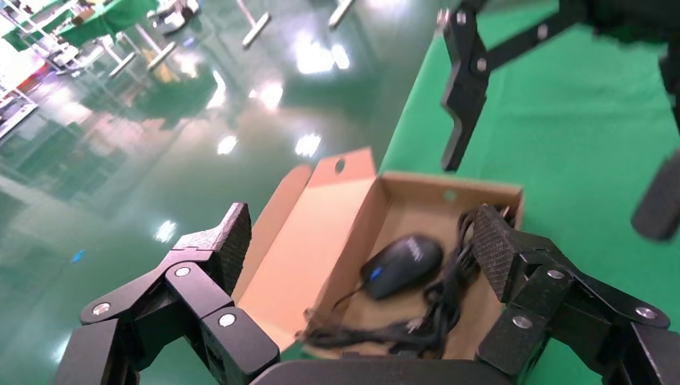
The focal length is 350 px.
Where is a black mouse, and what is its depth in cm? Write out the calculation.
Pixel: (401, 265)
Edge pixels: (362, 284), (441, 245)
Span in pixels = √((441 − 362)² + (284 − 245)²) = 88 px
Real span ≈ 11.0 cm
Depth = focal length × real span ÷ span in pixels = 350 × 11.0 ÷ 88 = 43.8 cm
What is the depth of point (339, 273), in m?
0.433
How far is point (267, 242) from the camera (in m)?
0.548
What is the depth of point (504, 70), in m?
0.582
